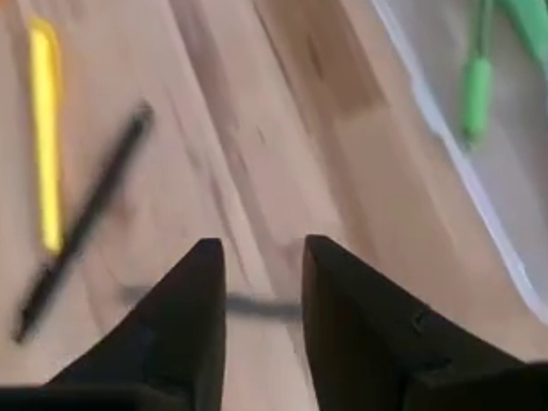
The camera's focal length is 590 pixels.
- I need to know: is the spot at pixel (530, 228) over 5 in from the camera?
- Yes.
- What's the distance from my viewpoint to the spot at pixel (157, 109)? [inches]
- 12.4 in.
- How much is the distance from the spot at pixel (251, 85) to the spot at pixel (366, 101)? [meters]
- 0.061 m.
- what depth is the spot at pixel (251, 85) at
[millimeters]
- 311 mm.
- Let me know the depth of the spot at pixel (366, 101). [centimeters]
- 30.3 cm.
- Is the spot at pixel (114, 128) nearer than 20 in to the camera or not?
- Yes.
